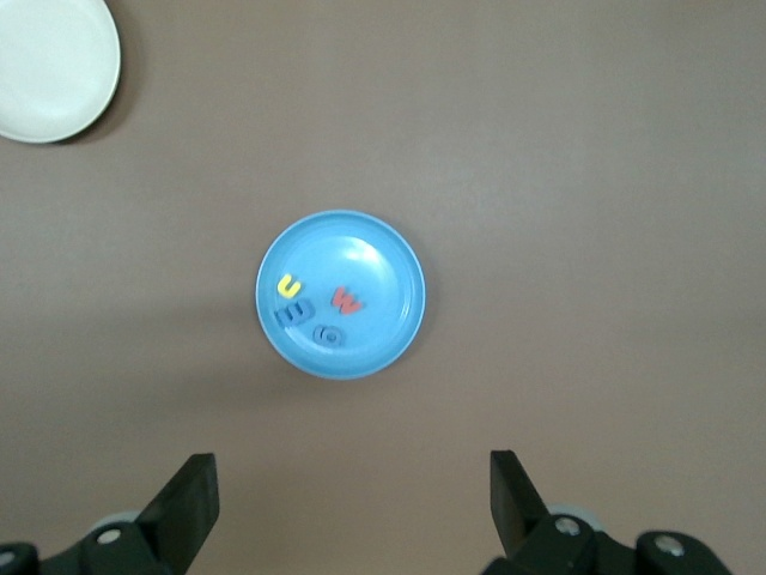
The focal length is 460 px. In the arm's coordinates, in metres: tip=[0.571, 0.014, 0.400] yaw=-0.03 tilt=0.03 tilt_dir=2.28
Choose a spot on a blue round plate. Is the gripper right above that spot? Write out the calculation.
Blue round plate: pixel (383, 258)
Where the gripper would land: (380, 308)
Offset right in the image ~ 0.005 m
Offset up in the image ~ 0.060 m
Image right, in the arm's axes = (cos(yaw), sin(yaw)) = (cos(-0.03), sin(-0.03)) = (1.000, -0.030)
Image up, in the arm's axes = (-sin(yaw), cos(yaw)) = (0.030, 1.000)
Move = offset right * image right + offset up * image up = 0.005 * (1.000, -0.030) + 0.060 * (0.030, 1.000) = (0.007, 0.060) m
Goal = tip + move = (0.571, 0.014) + (0.007, 0.060) = (0.578, 0.074) m
Distance to move = sqrt(0.007**2 + 0.060**2) = 0.060 m
Lined up (within 0.02 m)? 0.060 >= 0.02, so no
